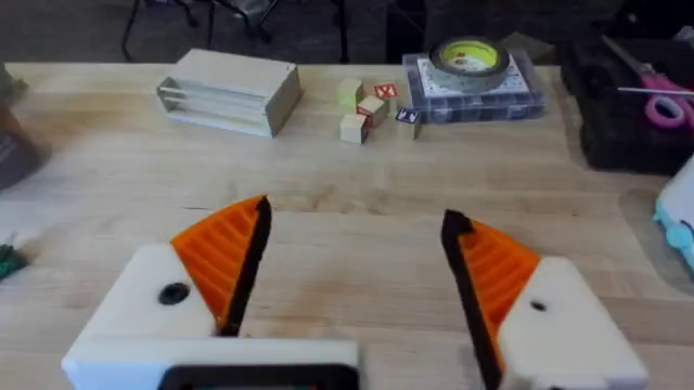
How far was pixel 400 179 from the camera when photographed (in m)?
0.511

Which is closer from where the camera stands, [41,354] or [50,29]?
[41,354]

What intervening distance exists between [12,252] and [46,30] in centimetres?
307.5

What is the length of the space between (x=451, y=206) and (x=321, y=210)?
158 mm

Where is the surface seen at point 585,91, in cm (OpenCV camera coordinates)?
(31.6, -13.2, 53.6)

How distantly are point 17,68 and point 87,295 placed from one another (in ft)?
1.797

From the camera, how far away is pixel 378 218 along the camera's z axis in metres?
0.474

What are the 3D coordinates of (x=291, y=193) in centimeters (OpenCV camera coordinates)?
(-7.7, 0.5, 50.4)

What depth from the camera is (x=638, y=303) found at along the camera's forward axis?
396 millimetres

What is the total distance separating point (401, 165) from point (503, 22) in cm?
234.8

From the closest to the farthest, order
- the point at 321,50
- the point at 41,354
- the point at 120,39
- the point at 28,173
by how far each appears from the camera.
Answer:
1. the point at 41,354
2. the point at 28,173
3. the point at 321,50
4. the point at 120,39

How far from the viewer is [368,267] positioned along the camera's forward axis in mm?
435

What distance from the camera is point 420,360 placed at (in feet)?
1.225

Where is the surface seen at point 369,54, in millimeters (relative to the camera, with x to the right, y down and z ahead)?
(102, -788, 2322)

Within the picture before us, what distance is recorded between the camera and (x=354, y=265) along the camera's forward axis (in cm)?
43.6

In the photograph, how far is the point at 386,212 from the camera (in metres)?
0.479

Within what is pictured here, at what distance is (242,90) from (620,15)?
2545mm

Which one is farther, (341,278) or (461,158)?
(461,158)

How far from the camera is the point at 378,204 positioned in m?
0.487

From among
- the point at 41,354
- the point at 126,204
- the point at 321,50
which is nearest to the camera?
the point at 41,354

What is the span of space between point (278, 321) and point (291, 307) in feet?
0.062

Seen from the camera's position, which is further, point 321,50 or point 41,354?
point 321,50

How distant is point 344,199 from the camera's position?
494 mm
